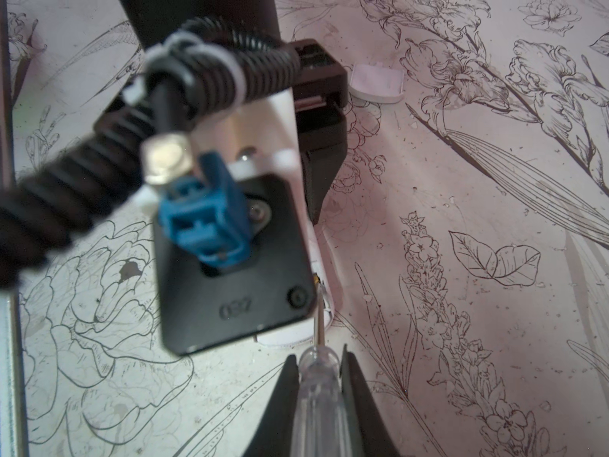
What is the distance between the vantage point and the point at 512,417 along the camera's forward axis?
0.151 metres

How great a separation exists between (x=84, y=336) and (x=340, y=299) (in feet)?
0.562

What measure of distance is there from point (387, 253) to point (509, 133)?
0.514 feet

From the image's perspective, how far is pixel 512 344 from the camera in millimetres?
163

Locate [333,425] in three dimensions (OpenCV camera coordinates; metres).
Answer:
(0.007, 0.045, 0.064)

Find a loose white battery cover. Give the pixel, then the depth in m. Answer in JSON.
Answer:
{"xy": [375, 83], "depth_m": 0.237}

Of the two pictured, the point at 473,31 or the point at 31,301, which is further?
the point at 473,31

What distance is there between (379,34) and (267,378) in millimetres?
311

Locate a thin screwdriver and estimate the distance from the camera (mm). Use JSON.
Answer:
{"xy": [318, 399], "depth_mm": 72}

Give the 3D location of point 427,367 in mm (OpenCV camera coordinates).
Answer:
(79, 83, 162)

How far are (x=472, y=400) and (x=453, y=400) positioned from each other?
1.1cm

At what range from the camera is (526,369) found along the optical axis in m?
0.158

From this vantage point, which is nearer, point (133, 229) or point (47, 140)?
point (133, 229)

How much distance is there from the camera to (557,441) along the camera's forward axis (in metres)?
0.146

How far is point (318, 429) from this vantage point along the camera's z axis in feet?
0.208

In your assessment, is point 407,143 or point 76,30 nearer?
point 407,143

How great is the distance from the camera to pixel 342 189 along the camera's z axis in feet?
0.674

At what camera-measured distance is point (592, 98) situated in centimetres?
22.4

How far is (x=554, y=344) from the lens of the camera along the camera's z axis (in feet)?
0.531
